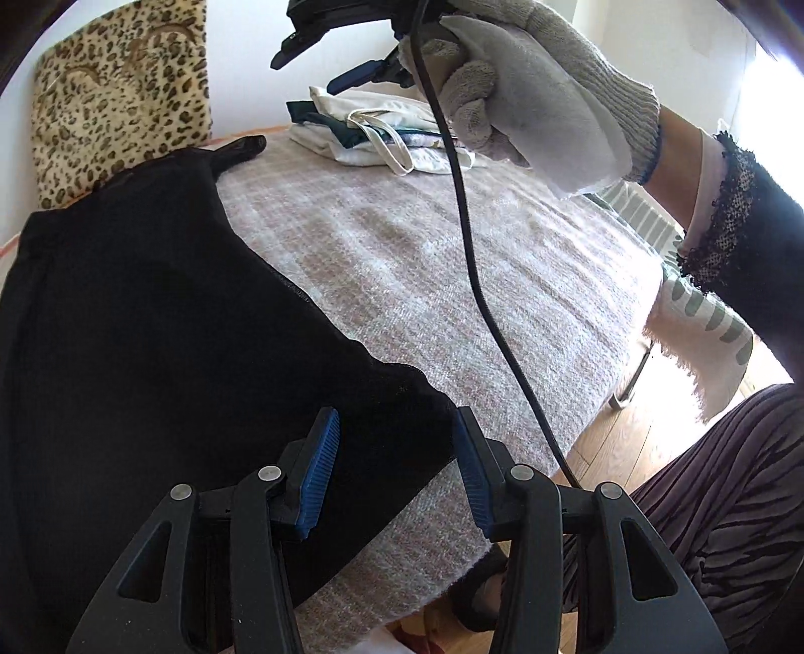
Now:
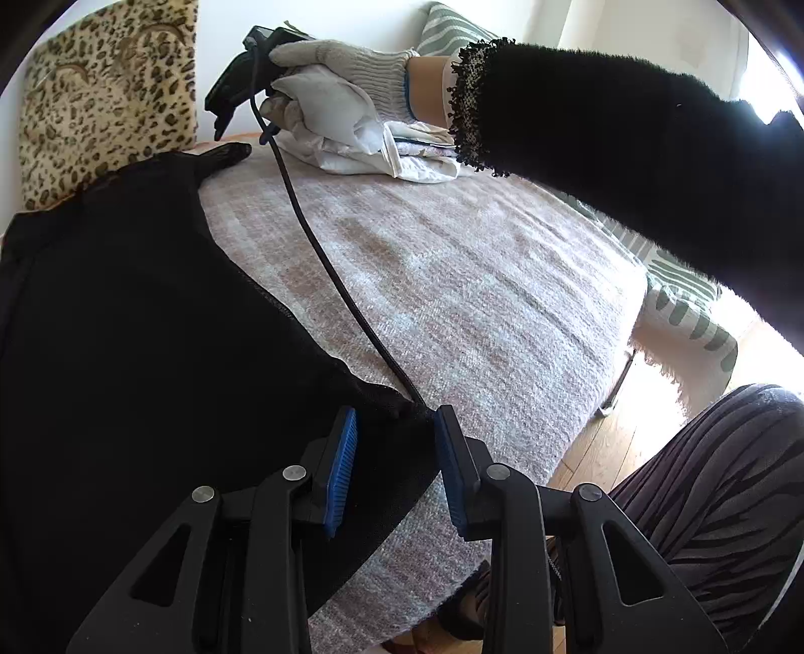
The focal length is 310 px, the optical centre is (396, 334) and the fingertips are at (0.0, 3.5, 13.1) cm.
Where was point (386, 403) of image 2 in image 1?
[401, 381]
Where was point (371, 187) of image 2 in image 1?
[386, 178]
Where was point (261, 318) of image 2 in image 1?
[280, 301]
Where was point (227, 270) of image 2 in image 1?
[244, 257]
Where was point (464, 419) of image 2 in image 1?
[477, 399]
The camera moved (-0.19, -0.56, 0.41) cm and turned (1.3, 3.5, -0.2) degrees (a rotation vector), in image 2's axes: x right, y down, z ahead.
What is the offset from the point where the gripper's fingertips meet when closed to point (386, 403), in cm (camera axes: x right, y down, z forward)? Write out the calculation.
Same point in image 1: (401, 381)
Lens distortion: too large to triangulate
Depth: about 12.9 cm
Right of the camera = (x - centre x) * depth / focal length = (386 - 396) * 12.9 / 310 = -0.4 cm
Down from the camera = (y - centre y) * depth / focal length = (403 - 334) * 12.9 / 310 = 2.9 cm
From the fingertips = (right, down, depth) - fingertips = (-0.4, 2.9, 12.9) - (0.0, 3.5, 13.1) = (-0.4, -0.6, -0.2) cm
Between the fingers? yes
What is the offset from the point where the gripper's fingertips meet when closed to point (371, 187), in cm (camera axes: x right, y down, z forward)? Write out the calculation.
Same point in image 1: (386, 178)
Lens distortion: small
Without the rotation = (386, 178) rotated by (-1.3, -3.5, 0.2) degrees = (368, 186)
Disparity in x = 368 - 371 = -3 px, too small to triangulate
Depth: about 29.9 cm
Right of the camera: about -2.7 cm
Down from the camera: about -15.4 cm
From the fingertips = (right, down, depth) - fingertips = (-2.7, -15.4, 29.9) - (0.0, 3.5, 13.1) = (-2.7, -18.9, 16.8) cm
Between the fingers? no
